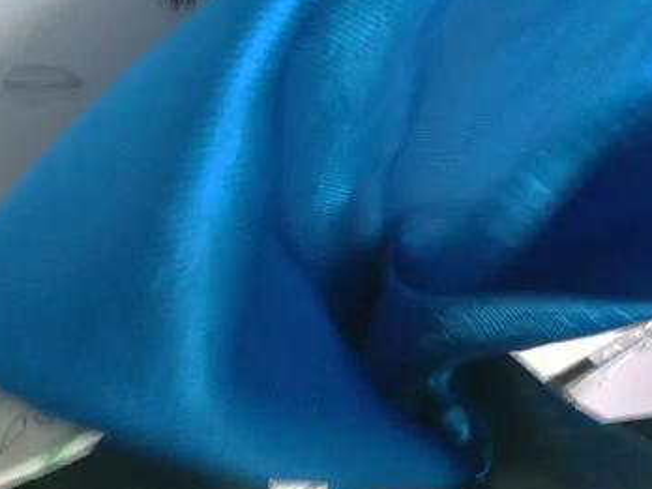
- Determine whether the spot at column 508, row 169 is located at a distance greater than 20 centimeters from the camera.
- no
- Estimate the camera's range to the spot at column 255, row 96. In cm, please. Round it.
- approx. 7 centimeters
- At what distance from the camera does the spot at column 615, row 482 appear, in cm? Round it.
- approx. 7 centimeters
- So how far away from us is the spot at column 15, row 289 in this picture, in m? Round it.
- approx. 0.07 meters
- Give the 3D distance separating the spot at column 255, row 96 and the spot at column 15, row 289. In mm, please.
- approx. 30 millimeters
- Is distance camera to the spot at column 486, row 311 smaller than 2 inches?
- no
